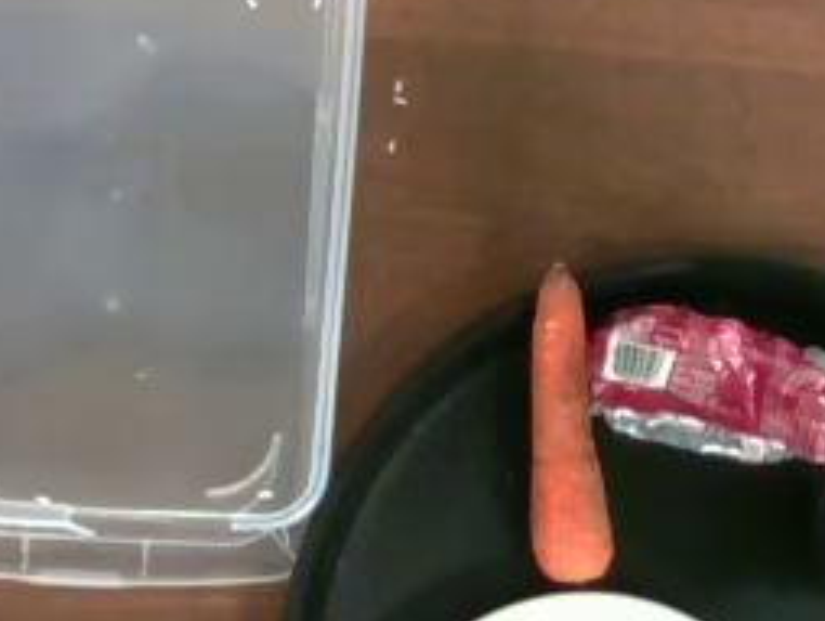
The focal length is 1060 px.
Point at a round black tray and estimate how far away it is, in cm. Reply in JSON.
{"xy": [417, 560], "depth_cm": 43.9}
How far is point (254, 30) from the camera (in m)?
0.470
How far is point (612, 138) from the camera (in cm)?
48.4
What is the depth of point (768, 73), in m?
0.497
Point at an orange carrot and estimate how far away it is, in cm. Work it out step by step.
Position in the image: (570, 512)
Endpoints: (573, 281), (573, 583)
Size in the image = 583 - 281 = 302 px
Actual size ≈ 12.3 cm
Depth = focal length * actual size / size in the image = 1060 * 12.3 / 302 = 43.2 cm
